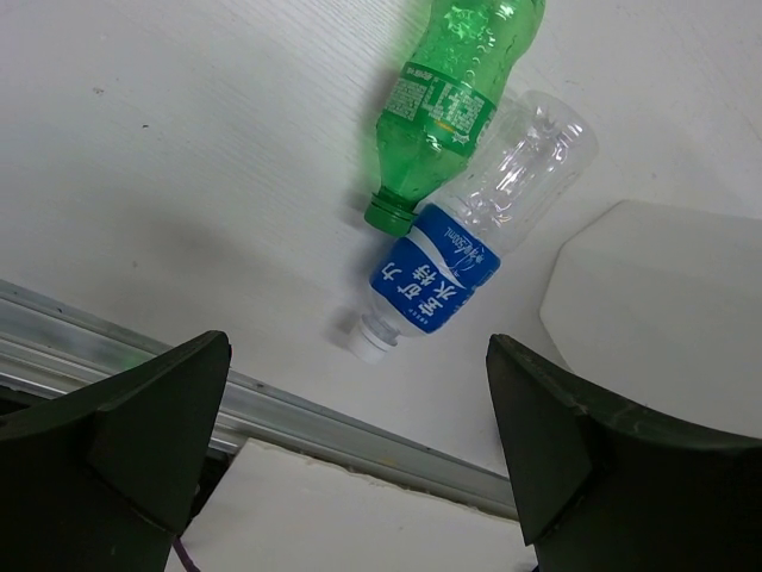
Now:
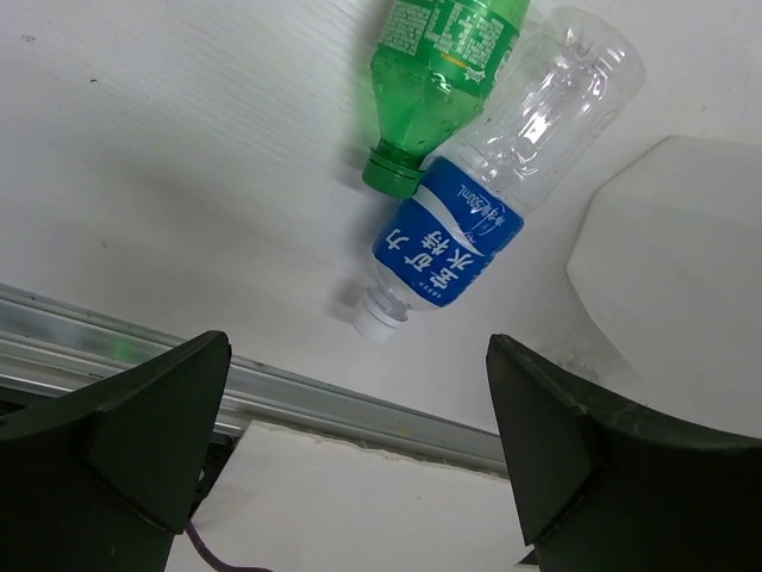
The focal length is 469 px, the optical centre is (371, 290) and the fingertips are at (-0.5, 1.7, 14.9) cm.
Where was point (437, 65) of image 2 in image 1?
[430, 129]
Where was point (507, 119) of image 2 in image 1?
[487, 176]
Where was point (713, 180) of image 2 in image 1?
[658, 236]
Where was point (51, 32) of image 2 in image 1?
[117, 87]
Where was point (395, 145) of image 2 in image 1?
[393, 192]
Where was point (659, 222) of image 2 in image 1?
[614, 271]
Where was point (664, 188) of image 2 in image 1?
[619, 242]
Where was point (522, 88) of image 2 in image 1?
[500, 152]
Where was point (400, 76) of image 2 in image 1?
[400, 136]
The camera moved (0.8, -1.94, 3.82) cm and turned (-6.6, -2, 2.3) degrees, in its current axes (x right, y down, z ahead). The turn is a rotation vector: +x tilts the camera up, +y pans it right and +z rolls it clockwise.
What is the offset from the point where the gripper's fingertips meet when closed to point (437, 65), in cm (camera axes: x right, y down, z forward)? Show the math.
In image 1: (430, 129)
Lens distortion: small
With the camera's turn undone = (430, 129) rotated by (6.6, 2, -2.3) degrees = (442, 62)
Disparity in x = 442 - 437 = 5 px, too small to triangulate
Depth by eye: about 20.9 cm
Right of the camera = (x - centre x) * depth / focal length = (437 - 371) * 20.9 / 469 = 2.9 cm
Down from the camera = (y - centre y) * depth / focal length = (65 - 290) * 20.9 / 469 = -10.0 cm
Offset = (right, down, depth) - fingertips = (2.9, -10.0, 20.9) - (-0.5, 1.7, 14.9) = (3.4, -11.7, 6.0) cm
Between the fingers? no
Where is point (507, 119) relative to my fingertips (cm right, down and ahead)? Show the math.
In image 1: (487, 176)
Lens distortion: small, but the point shifts too little to triangulate reliably
Depth by eye: about 24.5 cm
Right of the camera = (x - centre x) * depth / focal length = (507 - 371) * 24.5 / 469 = 7.1 cm
Down from the camera = (y - centre y) * depth / focal length = (119 - 290) * 24.5 / 469 = -8.9 cm
Offset = (right, down, depth) - fingertips = (7.1, -8.9, 24.5) - (-0.5, 1.7, 14.9) = (7.6, -10.6, 9.6) cm
Between the fingers? no
